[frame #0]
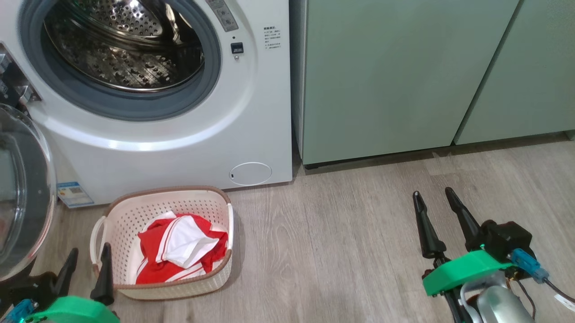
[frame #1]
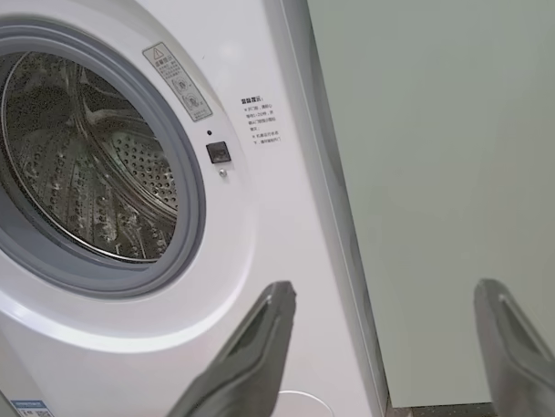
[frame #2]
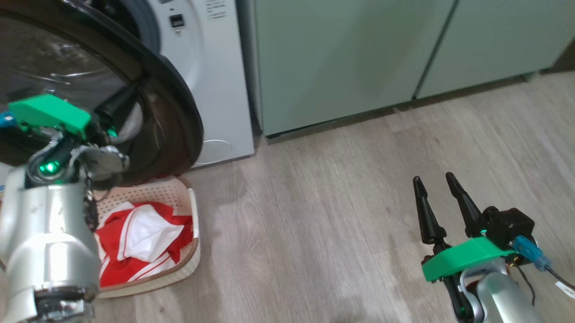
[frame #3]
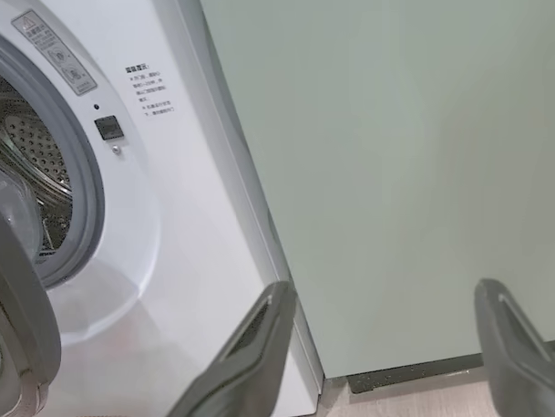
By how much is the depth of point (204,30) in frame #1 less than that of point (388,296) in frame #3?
9.3 cm
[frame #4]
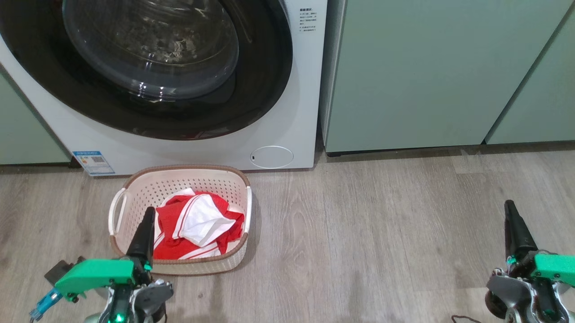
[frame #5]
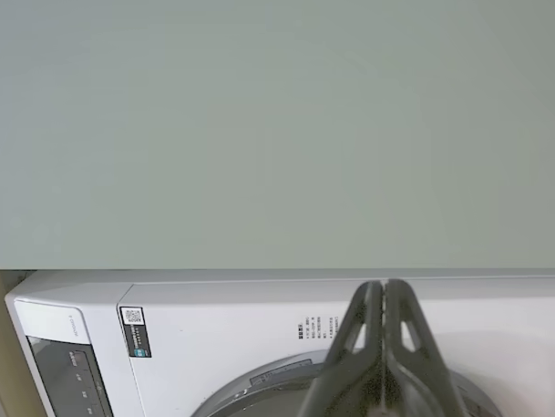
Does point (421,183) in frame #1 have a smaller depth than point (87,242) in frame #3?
yes
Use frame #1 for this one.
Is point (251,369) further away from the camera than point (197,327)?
no
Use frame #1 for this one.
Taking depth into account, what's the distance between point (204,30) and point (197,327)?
38.1 cm
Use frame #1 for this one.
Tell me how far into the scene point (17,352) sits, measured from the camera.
76.6 cm
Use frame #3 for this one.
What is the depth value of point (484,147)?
47.2 cm
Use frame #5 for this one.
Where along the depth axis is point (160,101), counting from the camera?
48.7 cm
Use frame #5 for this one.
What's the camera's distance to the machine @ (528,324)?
49.6 cm
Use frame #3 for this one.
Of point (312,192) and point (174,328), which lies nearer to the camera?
point (312,192)
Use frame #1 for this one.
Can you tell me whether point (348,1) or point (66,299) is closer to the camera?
point (348,1)
